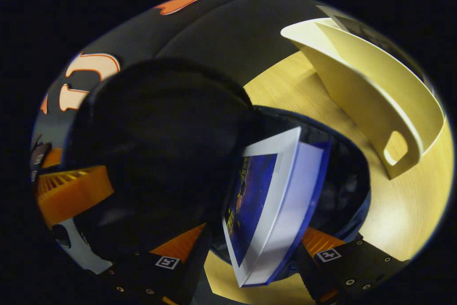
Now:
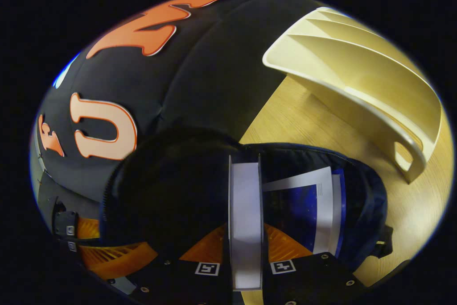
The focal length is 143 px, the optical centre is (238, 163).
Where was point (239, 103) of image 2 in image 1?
[234, 68]
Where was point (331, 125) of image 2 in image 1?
[323, 106]
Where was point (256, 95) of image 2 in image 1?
[253, 64]
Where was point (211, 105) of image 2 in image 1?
[206, 64]
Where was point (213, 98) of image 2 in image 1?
[210, 59]
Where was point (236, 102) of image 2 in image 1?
[231, 66]
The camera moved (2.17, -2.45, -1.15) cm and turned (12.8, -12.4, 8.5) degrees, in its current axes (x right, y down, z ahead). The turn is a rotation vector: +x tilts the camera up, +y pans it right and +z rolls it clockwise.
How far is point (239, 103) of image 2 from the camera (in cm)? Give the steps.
Match in image 1: (234, 68)
Lens distortion: too large to triangulate
Depth by eye ~ 37.2 cm
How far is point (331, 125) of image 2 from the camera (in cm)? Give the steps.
Match in image 1: (323, 106)
Lens distortion: too large to triangulate
Depth by eye ~ 23.3 cm
